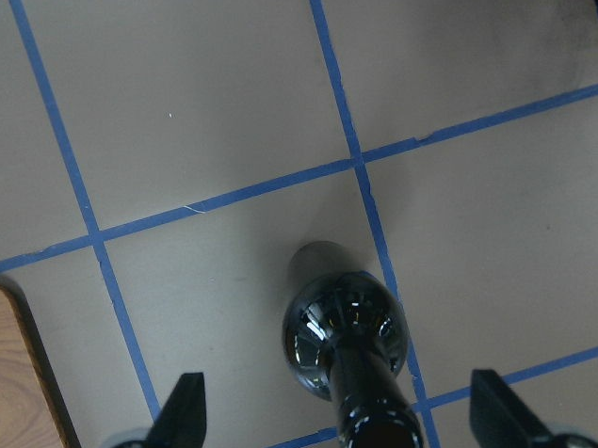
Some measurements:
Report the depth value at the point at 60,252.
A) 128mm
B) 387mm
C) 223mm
B) 387mm

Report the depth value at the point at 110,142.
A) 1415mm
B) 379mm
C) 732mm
B) 379mm

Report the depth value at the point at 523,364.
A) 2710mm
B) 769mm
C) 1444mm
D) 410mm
D) 410mm

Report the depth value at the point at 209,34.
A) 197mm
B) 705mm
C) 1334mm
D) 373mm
D) 373mm

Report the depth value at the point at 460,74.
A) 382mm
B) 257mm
A) 382mm

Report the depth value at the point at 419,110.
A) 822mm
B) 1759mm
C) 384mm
C) 384mm

